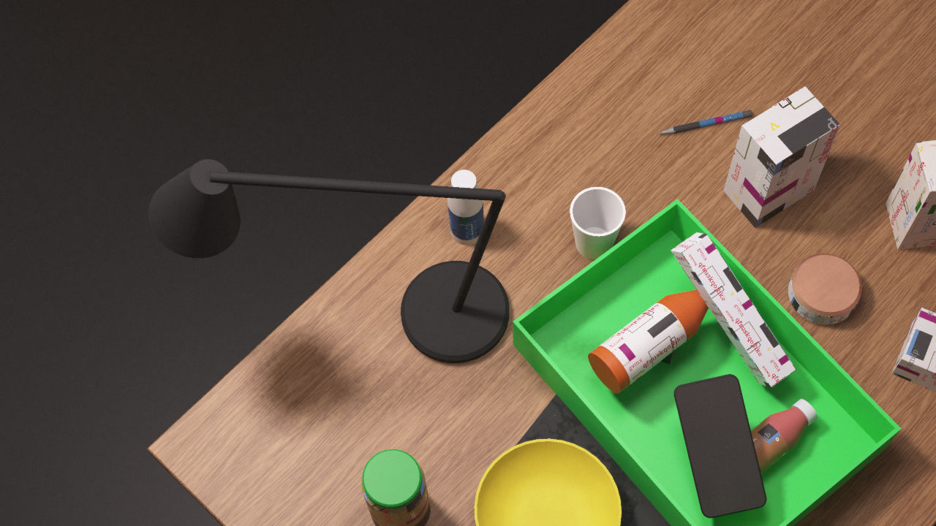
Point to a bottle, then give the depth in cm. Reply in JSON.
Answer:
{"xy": [648, 340], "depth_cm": 163.5}

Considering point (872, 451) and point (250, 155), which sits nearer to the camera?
point (872, 451)

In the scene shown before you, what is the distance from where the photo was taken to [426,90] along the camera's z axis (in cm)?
283.4

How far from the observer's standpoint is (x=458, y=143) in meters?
2.779

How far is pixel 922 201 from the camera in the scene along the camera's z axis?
5.474ft

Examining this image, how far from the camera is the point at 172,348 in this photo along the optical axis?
102.93 inches

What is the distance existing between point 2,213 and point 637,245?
4.902 feet

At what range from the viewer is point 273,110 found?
282.5cm

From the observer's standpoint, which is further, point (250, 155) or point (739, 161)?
point (250, 155)

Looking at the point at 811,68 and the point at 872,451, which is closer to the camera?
the point at 872,451

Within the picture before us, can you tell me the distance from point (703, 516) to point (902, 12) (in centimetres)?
77.1

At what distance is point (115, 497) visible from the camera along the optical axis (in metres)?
2.497

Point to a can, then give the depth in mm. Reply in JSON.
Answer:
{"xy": [825, 288], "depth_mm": 1723}

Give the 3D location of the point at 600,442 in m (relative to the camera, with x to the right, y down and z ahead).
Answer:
(0.157, 0.213, 1.675)

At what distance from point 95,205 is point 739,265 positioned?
149.1 cm

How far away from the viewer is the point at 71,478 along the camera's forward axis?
98.99 inches

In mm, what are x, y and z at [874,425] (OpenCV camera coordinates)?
(474, 190, 1647)

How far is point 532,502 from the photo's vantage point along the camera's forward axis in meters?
1.651

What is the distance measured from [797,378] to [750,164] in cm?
26.5
